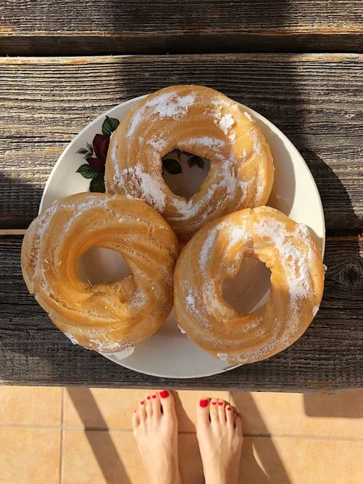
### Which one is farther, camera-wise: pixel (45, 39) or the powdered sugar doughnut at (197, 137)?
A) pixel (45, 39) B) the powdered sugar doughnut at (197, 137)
A)

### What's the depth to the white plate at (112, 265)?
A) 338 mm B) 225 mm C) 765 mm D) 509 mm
D)

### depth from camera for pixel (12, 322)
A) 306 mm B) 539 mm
B)

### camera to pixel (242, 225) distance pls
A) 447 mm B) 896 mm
A)

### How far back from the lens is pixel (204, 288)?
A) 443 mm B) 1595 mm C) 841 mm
A)

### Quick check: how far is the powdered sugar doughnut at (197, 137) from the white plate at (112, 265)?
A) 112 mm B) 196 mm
A)

